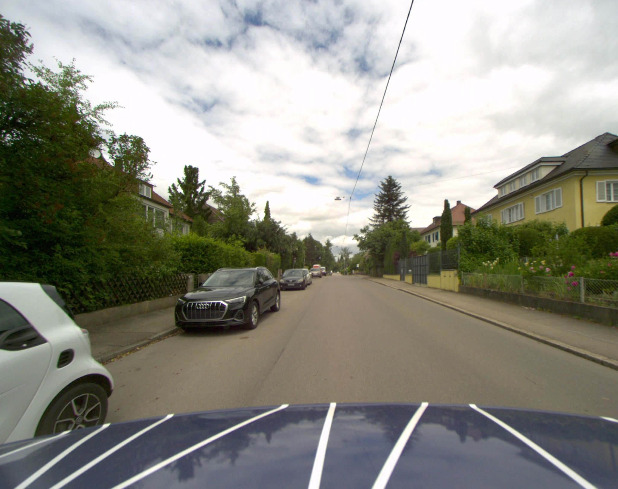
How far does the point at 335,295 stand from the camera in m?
15.0

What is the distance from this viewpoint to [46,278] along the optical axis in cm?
612

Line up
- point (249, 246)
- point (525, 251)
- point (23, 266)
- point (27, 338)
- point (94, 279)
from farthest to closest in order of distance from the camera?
point (249, 246) → point (525, 251) → point (94, 279) → point (23, 266) → point (27, 338)

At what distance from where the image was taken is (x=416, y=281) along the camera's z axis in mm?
19251

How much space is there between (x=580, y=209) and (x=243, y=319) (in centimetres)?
2193

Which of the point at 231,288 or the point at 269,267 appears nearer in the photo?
the point at 231,288

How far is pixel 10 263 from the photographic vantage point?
6098 millimetres

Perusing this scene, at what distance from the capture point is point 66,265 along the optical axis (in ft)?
21.7

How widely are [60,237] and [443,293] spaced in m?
14.1

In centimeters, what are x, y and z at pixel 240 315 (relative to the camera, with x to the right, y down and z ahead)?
(-154, 162, 627)

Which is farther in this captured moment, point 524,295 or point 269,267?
point 269,267

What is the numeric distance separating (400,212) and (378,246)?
22.8m

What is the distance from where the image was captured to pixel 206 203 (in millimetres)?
38399

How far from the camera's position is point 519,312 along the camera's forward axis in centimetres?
760

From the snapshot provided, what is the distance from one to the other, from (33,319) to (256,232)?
27.3 m

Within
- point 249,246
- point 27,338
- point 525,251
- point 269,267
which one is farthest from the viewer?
point 249,246

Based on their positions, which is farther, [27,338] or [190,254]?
[190,254]

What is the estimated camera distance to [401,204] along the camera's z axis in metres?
56.2

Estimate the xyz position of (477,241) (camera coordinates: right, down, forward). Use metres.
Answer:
(8.11, -0.13, 12.32)

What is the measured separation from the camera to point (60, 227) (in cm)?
659

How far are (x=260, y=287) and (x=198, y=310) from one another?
1899mm

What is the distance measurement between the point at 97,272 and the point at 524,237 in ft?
55.2

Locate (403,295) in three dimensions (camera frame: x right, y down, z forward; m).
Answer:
(5.17, 2.75, 14.17)
